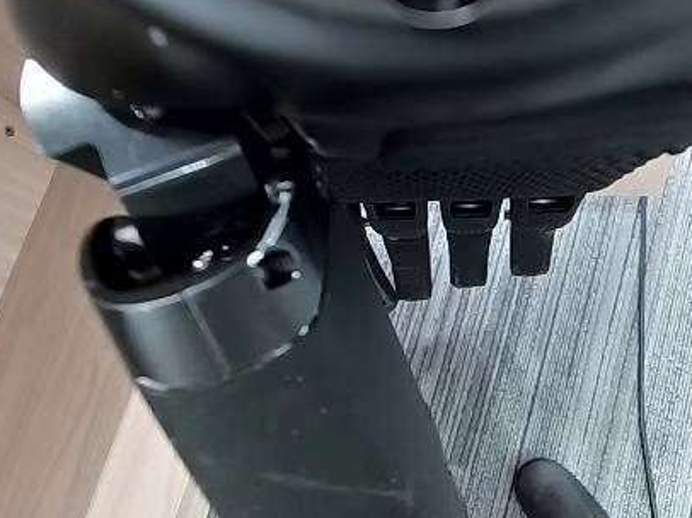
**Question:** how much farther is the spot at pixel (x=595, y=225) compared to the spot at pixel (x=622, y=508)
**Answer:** 5 inches.

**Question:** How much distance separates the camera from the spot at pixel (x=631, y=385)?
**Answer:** 22 inches.

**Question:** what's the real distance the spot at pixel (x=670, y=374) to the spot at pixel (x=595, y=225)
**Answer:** 8 inches.

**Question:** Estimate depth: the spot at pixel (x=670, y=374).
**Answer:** 21 inches.

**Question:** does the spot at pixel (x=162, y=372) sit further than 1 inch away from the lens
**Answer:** Yes.

